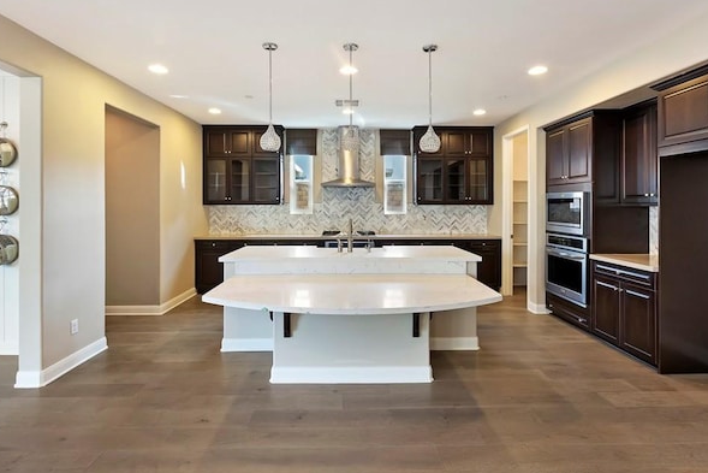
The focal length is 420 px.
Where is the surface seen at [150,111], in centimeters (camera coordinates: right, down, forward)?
(-236, -145, 481)

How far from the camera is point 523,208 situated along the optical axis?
23.0ft

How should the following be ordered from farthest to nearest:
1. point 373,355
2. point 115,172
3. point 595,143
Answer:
1. point 115,172
2. point 595,143
3. point 373,355

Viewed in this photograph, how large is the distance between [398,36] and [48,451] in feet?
11.3

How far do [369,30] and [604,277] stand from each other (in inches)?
124

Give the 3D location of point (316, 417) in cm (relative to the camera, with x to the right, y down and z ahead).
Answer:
(-24, 114, 264)

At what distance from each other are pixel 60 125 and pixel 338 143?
420 cm

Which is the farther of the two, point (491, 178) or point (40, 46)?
point (491, 178)

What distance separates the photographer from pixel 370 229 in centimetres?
699

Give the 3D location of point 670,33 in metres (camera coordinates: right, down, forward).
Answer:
(2.31, -1.48, 3.08)

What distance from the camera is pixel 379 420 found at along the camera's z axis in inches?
102

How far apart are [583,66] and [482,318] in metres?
2.86

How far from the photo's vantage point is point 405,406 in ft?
9.13

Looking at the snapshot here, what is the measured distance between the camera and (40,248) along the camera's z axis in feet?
10.1

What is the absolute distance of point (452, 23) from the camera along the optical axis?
2.91m

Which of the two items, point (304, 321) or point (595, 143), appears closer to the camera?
point (304, 321)

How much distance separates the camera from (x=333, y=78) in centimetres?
411

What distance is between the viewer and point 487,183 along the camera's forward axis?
22.0 feet

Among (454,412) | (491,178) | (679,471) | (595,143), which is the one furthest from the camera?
(491,178)

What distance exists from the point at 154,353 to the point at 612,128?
4.96 metres

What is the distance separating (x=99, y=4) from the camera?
2.61 meters

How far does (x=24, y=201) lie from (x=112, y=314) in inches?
98.7

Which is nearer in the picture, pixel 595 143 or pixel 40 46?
pixel 40 46
